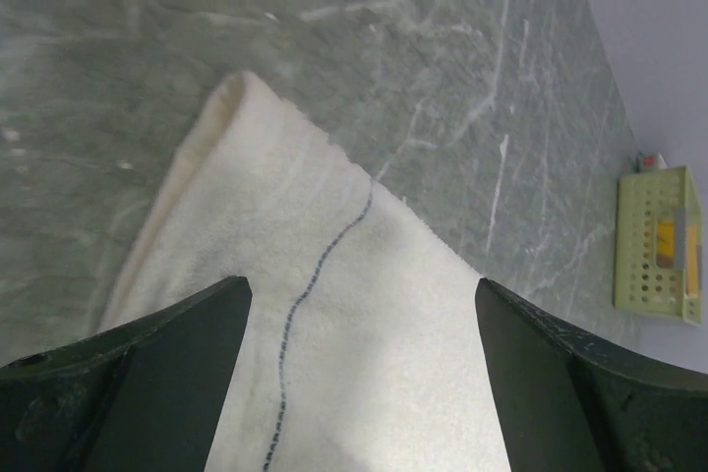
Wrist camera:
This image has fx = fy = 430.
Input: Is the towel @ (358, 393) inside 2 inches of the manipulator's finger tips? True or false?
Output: false
